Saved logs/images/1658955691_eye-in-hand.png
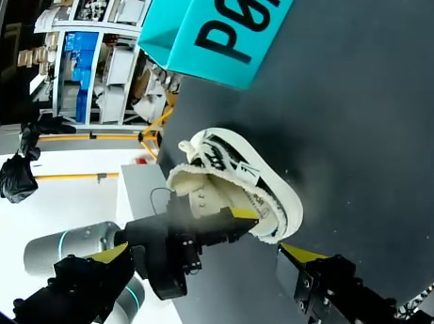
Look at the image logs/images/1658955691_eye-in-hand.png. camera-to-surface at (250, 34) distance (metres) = 0.26
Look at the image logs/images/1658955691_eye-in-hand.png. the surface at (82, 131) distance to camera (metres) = 1.94
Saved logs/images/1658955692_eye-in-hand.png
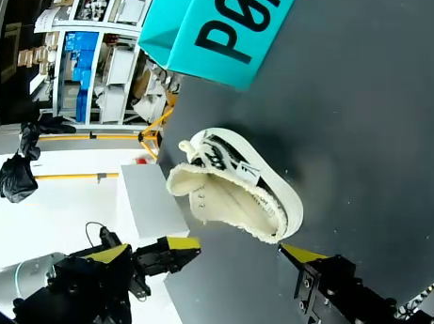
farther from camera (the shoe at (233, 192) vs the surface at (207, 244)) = surface at (207, 244)
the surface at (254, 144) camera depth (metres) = 0.33
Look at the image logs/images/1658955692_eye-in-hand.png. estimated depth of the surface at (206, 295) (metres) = 0.44
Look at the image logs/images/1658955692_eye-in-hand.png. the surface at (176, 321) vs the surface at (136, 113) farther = surface at (136, 113)
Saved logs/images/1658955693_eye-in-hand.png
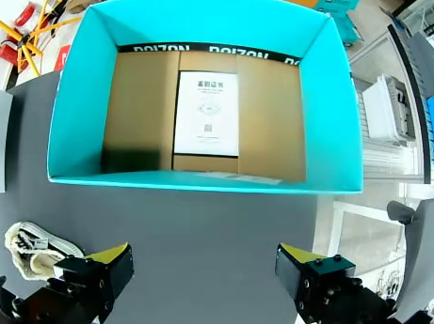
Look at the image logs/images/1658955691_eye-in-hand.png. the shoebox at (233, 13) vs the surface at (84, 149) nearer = shoebox at (233, 13)
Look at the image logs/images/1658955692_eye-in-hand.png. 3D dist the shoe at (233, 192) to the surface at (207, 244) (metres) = 0.21
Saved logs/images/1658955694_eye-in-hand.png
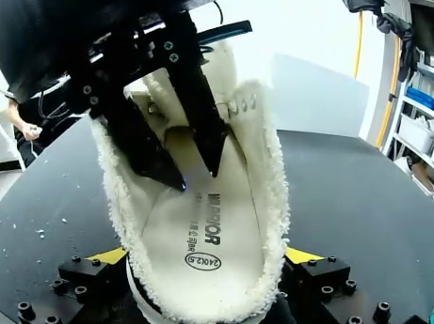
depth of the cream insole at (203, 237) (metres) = 0.11
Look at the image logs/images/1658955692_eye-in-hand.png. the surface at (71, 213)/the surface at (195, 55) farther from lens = surface at (71, 213)
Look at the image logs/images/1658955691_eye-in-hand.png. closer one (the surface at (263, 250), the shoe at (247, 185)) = shoe at (247, 185)
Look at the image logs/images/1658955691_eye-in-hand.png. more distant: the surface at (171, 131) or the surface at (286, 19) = surface at (171, 131)
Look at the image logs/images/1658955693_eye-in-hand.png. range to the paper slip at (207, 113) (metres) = 0.35
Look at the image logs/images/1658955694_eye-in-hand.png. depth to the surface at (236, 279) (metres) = 0.08
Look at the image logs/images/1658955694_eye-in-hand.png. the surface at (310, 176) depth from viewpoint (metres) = 0.22
